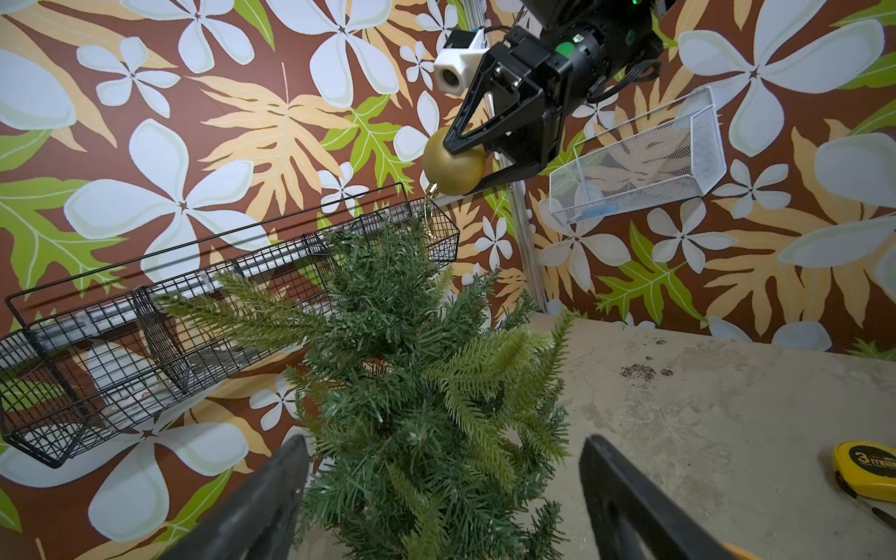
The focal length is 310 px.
estimated depth of the shiny gold ornament at pixel x=455, y=171 ... 26.7 centimeters
hand lateral shift for the shiny gold ornament at pixel x=455, y=171 ... 0.8 centimeters to the right
